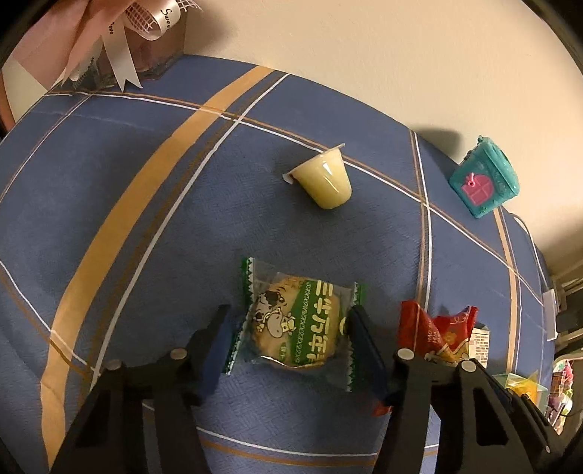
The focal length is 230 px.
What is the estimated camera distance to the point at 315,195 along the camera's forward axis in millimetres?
156

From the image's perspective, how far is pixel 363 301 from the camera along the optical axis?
5.49 inches

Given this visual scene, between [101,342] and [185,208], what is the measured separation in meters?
0.101

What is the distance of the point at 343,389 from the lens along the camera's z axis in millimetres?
112

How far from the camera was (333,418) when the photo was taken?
0.103 metres

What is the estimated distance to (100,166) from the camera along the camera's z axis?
0.434ft

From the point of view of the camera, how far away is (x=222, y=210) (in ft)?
0.470

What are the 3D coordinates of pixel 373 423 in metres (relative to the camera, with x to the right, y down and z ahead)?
(0.054, 0.120, 0.105)

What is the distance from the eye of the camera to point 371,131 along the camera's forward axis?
0.237 meters

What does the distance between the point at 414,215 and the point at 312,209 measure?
10.3cm

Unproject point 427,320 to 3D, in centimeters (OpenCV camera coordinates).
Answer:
(7.3, 4.3, 10.0)

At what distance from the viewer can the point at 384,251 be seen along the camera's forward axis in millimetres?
163

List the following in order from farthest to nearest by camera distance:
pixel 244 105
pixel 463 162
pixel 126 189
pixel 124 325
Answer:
1. pixel 463 162
2. pixel 244 105
3. pixel 126 189
4. pixel 124 325

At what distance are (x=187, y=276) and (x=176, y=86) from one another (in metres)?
0.224

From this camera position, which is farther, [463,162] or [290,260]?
[463,162]

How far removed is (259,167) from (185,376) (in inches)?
5.74

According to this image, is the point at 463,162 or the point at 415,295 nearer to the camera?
the point at 415,295

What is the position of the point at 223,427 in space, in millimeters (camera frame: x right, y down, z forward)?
(-36, 101, 87)

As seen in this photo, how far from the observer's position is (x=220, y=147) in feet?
0.548

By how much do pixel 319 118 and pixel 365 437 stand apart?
0.281 metres

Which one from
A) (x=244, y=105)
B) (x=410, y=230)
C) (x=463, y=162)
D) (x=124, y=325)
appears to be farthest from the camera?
(x=463, y=162)

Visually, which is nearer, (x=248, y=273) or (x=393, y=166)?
(x=248, y=273)

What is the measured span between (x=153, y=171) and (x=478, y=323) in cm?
31.9
